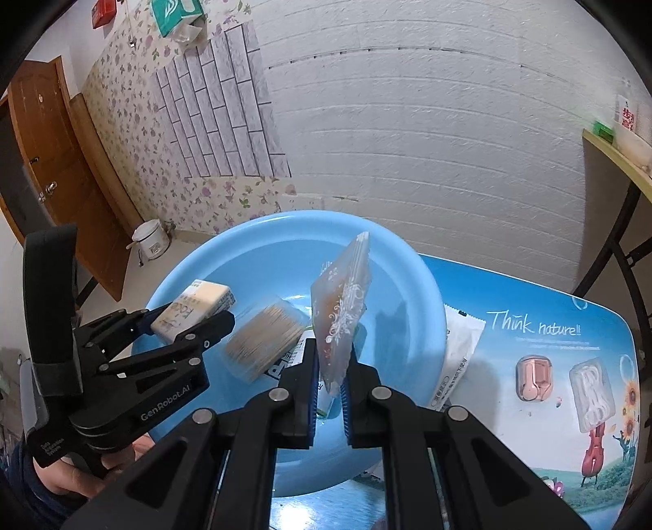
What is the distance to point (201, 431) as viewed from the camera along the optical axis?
0.178 feet

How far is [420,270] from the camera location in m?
0.18

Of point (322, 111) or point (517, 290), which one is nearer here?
point (517, 290)

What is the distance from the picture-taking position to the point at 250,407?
68 mm

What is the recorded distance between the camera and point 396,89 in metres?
0.48

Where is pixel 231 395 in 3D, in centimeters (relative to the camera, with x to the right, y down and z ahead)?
(-9.6, 11.7, 21.9)

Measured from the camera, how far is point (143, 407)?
0.264 feet

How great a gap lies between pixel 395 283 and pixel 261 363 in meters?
0.15

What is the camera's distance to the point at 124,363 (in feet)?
0.33

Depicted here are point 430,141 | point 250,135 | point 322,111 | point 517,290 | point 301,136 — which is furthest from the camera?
point 250,135

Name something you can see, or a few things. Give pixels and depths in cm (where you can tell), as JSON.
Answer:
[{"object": "toothpick tub", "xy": [264, 341], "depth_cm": 25.4}, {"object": "clear snack pouch", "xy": [341, 322]}]

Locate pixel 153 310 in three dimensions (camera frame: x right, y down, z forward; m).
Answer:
(-0.142, 0.026, 0.167)

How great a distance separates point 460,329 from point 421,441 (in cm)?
20.8

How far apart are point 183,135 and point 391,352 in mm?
1192

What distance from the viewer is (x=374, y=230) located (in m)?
0.22

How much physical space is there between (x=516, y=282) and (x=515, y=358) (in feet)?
0.38

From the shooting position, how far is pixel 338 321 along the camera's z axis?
0.319 ft

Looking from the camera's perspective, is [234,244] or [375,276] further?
[234,244]
